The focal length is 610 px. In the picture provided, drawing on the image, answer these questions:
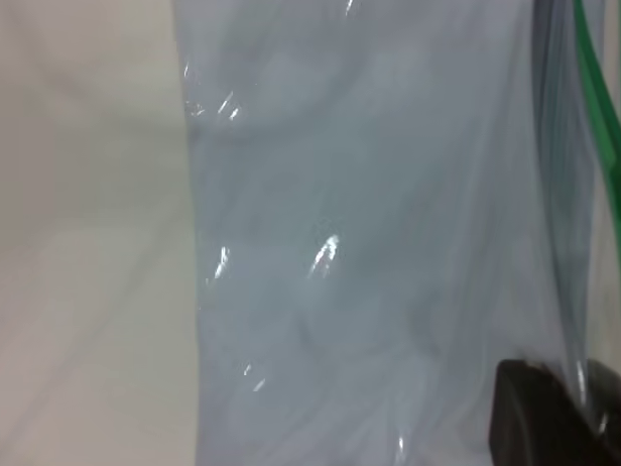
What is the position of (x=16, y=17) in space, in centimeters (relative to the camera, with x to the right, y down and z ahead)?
(-15.8, -11.6, 33.3)

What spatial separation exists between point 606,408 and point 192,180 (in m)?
0.231

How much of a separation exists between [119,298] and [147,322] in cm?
1.9

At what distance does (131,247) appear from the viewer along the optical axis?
0.303 meters

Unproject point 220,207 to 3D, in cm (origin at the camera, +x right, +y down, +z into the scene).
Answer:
(-4.4, -1.3, 30.2)

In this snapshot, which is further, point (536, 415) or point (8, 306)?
point (8, 306)

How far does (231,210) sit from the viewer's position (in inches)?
11.87

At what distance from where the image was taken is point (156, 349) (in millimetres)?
294

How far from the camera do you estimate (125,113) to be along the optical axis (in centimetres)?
31.4

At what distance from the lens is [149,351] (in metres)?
0.294

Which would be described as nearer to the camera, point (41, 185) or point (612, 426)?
point (612, 426)

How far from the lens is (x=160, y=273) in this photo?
299mm

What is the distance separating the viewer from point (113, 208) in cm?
30.8

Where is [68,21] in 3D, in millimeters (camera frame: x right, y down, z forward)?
(-128, -112, 328)

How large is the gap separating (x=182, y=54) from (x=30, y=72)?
8.4 centimetres

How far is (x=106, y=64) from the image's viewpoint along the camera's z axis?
320 mm

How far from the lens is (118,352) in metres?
0.297

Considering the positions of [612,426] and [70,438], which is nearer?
[612,426]

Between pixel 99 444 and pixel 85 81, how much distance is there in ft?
0.597

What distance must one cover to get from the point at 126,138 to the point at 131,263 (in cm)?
6.4

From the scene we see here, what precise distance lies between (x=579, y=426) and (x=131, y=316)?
23.9 centimetres
